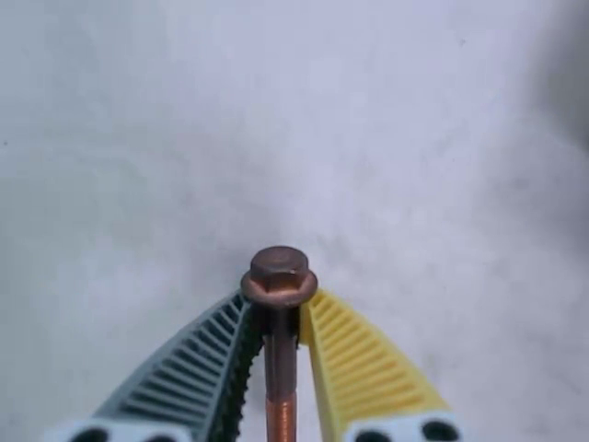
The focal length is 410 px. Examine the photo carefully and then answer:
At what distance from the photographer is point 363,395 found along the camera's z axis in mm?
88

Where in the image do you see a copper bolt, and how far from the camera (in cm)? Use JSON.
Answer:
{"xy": [278, 274], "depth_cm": 11.4}

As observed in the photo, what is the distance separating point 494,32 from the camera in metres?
0.143

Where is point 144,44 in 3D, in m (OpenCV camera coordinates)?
(-0.054, -0.063, 0.150)

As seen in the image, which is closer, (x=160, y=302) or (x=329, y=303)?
(x=329, y=303)

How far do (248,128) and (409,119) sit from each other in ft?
0.189

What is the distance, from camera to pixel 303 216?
15.4 cm

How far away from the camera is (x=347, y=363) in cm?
9.7

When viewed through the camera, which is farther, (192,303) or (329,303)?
(192,303)

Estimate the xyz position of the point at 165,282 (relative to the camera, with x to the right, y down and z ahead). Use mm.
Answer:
(-49, 23, 159)

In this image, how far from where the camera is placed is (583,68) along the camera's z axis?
143 millimetres

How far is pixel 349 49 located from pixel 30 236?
0.451ft

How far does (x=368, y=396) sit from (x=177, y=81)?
0.402 ft

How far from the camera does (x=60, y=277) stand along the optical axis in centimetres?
16.1

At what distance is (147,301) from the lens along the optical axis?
160 mm

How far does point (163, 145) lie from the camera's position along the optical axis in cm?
15.3

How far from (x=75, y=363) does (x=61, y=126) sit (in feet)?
0.300
